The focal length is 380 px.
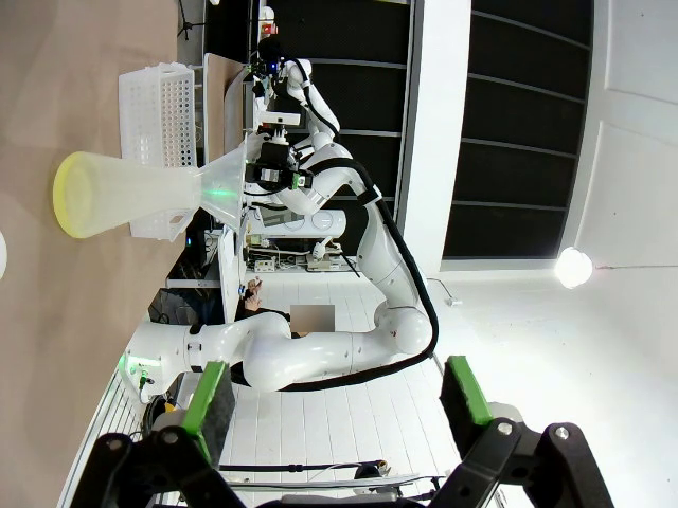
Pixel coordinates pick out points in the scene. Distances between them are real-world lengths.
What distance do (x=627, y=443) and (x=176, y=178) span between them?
385.4 centimetres

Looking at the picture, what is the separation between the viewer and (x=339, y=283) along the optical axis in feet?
17.061

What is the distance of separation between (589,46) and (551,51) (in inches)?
28.53

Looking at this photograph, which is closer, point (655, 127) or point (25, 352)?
point (25, 352)

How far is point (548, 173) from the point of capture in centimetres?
486.3

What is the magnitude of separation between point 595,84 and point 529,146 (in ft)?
4.787

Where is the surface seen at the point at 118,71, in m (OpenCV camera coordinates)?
(-0.330, -0.285, 0.460)

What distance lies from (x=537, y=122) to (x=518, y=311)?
8.424 ft

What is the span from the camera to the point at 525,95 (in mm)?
4299

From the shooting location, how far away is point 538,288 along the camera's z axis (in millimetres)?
4973

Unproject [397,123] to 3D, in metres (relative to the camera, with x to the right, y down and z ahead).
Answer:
(0.802, -1.830, 4.822)

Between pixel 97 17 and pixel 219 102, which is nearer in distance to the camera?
pixel 97 17

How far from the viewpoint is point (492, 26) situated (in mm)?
3838

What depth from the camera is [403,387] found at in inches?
138.43

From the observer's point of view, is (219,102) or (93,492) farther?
(219,102)

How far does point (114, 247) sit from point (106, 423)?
0.426 meters

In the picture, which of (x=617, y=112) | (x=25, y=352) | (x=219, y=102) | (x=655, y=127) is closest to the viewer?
(x=25, y=352)

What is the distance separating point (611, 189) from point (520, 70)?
78.33 inches

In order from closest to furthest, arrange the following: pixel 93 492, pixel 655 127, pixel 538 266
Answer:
pixel 93 492, pixel 655 127, pixel 538 266

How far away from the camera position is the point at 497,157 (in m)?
4.724

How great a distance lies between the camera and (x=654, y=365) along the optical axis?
3.258m

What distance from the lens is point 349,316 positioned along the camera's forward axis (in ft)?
14.807

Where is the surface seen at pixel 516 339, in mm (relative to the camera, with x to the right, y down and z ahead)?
(2028, 885, 3957)
